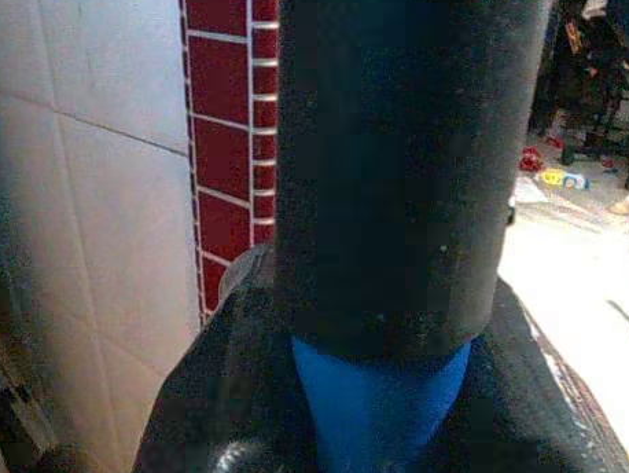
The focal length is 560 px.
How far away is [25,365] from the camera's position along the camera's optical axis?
2.428ft

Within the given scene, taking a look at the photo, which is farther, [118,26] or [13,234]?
[13,234]

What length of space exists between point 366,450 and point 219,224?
302 mm

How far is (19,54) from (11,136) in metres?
0.097

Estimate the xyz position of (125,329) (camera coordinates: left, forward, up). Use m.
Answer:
(0.176, 0.514, -0.086)

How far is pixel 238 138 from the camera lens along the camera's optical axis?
1.033 ft

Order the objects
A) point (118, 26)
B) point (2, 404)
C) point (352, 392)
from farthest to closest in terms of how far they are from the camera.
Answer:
point (2, 404), point (118, 26), point (352, 392)

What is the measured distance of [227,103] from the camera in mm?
310

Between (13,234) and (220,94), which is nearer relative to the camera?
(220,94)

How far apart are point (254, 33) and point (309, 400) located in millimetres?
250

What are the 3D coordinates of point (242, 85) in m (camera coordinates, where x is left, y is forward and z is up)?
(0.039, 0.298, 0.081)

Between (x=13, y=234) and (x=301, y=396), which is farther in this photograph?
(x=13, y=234)

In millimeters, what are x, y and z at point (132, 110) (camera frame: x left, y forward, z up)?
(126, 384, 87)

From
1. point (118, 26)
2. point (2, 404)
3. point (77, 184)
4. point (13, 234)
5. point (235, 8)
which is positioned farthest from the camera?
point (2, 404)

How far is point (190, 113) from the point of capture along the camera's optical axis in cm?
33.4

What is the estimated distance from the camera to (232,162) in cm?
32.5

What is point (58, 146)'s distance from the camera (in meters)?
0.470

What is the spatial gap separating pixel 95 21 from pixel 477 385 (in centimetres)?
38.7

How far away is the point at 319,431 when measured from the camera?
0.062m

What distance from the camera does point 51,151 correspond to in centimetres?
48.3

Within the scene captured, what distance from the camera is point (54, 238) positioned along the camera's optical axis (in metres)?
0.543

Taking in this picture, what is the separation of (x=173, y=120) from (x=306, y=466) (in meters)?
0.325

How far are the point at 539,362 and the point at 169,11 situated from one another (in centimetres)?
31.5
